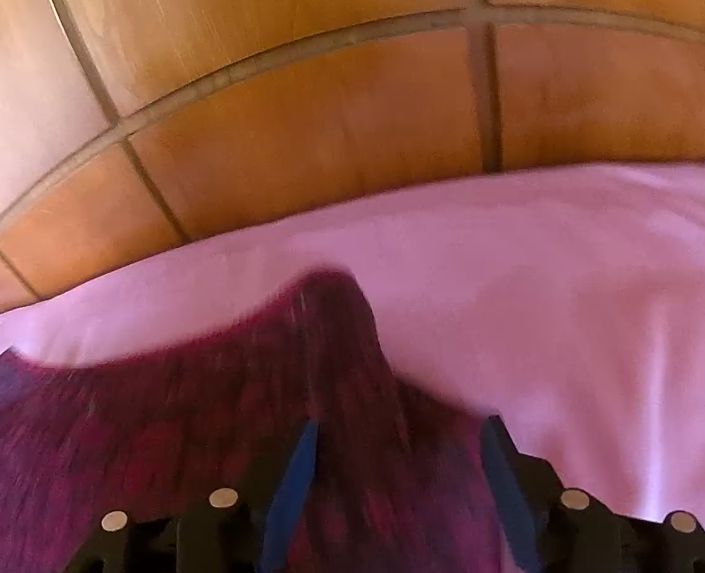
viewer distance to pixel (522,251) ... 24.6 cm
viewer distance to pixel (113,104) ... 34.1 cm
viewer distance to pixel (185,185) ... 42.4 cm
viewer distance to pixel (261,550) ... 6.5 cm
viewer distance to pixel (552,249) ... 24.1 cm
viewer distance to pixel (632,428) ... 13.5 cm
